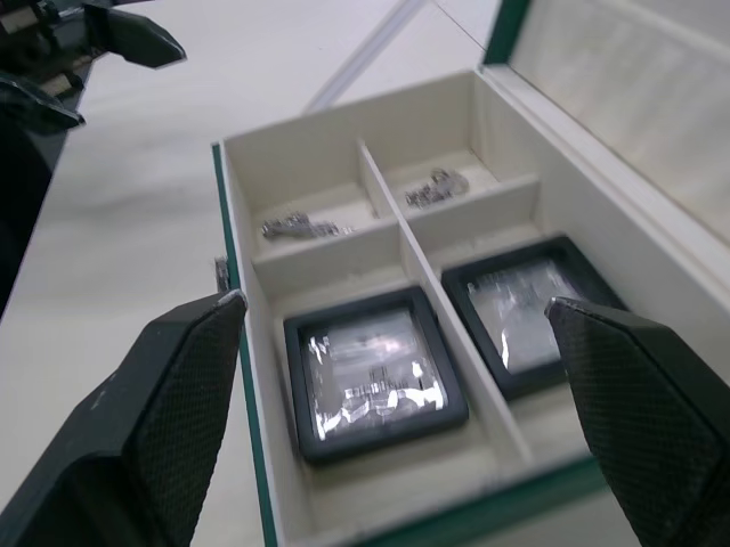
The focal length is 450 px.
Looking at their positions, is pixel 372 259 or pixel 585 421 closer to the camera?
pixel 585 421

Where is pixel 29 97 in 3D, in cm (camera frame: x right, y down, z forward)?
(-16.8, -9.0, 22.0)

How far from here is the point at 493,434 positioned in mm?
173

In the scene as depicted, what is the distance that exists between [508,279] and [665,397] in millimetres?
161

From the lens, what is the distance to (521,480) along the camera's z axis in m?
0.125

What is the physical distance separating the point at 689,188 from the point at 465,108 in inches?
5.97

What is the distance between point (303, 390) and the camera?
19.4 centimetres

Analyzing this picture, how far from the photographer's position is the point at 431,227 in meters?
0.245

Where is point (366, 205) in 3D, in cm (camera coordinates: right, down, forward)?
(0.2, -4.6, 29.3)

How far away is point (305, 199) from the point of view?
305mm

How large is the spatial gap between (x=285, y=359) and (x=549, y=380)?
12.2cm

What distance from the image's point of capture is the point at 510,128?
0.837 feet

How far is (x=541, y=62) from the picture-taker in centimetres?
25.7

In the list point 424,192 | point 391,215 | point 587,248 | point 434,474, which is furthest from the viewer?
point 424,192

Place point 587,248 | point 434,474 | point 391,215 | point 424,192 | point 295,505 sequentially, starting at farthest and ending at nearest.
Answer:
point 424,192 > point 391,215 > point 587,248 > point 434,474 > point 295,505

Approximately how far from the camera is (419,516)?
0.125 metres

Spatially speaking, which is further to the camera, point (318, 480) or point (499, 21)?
point (499, 21)

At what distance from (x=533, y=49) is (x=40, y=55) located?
299 mm

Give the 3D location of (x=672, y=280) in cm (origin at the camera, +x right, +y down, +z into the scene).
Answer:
(12.1, 0.2, 17.1)

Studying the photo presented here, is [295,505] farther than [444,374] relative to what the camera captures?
No

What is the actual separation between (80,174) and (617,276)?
0.408 meters

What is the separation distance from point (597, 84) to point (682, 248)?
104mm

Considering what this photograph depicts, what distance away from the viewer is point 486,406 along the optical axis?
172 mm
